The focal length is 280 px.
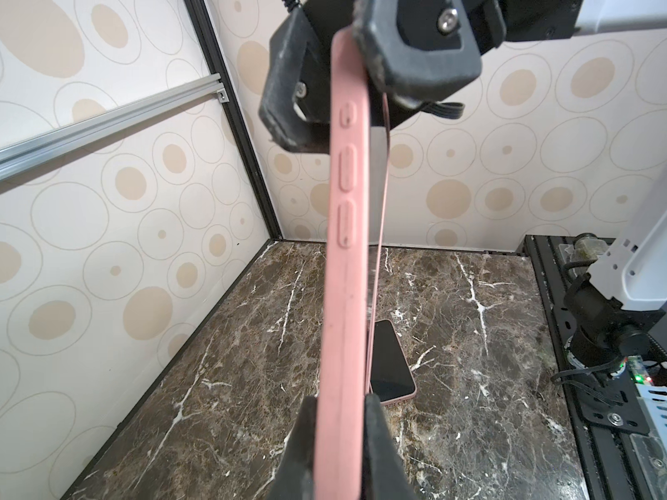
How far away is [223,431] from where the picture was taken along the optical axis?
47.5 centimetres

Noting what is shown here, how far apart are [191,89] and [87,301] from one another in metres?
0.452

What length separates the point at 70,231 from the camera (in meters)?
0.466

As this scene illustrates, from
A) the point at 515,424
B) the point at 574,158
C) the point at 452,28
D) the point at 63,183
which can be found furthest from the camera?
the point at 574,158

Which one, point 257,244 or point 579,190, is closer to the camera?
point 579,190

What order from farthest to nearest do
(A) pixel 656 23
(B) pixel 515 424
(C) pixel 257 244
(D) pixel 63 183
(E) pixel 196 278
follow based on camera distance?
(C) pixel 257 244, (E) pixel 196 278, (D) pixel 63 183, (B) pixel 515 424, (A) pixel 656 23

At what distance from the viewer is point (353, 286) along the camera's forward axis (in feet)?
0.229

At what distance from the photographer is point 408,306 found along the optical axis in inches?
23.30

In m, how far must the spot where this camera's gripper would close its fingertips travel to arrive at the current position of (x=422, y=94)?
0.106

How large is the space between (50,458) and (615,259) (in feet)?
2.841

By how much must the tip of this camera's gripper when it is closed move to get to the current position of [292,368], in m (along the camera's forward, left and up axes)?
(0.444, 0.079, -0.161)

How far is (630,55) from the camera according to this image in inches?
17.91

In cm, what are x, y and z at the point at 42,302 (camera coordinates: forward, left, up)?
(44.1, 45.4, -7.7)

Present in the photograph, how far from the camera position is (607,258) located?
0.342 meters

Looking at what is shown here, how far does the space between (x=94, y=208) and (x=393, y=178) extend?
2.047 feet

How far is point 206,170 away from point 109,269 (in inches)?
11.94

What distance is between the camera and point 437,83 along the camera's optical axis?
9.9cm

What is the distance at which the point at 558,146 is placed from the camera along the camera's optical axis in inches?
21.96

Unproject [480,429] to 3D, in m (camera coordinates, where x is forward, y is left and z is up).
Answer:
(0.402, -0.212, -0.242)

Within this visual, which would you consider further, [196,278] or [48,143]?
[196,278]

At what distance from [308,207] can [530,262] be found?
0.593 meters

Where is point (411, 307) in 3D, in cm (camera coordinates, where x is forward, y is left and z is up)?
(59.0, -16.6, -11.3)

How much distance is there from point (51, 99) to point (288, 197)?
53.4 centimetres

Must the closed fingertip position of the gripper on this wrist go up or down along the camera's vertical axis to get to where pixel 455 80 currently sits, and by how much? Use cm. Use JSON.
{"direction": "up", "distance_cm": 11.2}

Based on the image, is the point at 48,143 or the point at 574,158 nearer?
the point at 48,143

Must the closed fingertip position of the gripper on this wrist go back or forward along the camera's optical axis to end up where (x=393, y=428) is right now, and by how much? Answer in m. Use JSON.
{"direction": "forward", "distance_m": 0.331}

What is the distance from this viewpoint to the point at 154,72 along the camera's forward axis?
1.881ft
